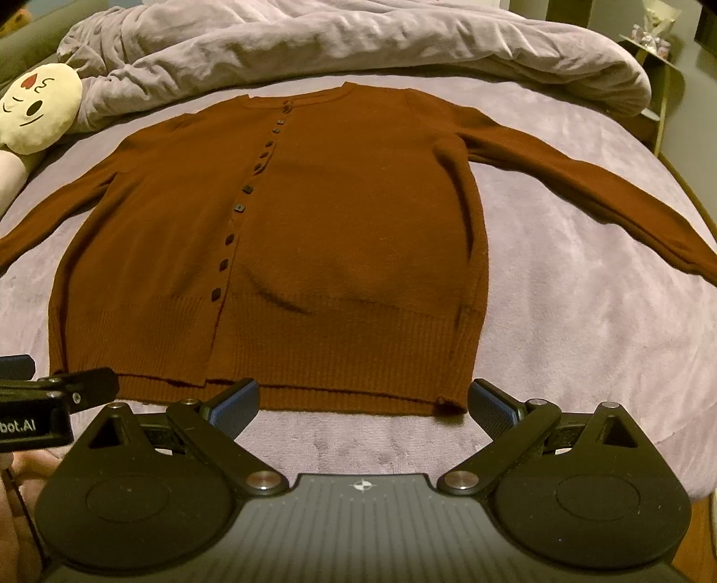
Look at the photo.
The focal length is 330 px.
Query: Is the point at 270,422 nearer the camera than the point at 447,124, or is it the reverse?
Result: point at 270,422
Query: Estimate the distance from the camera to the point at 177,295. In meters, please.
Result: 0.245
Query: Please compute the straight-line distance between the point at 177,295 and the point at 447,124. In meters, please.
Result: 0.378
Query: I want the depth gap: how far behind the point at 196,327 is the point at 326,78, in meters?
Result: 0.305
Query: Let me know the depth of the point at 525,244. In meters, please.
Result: 0.265
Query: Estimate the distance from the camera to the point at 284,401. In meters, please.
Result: 0.209
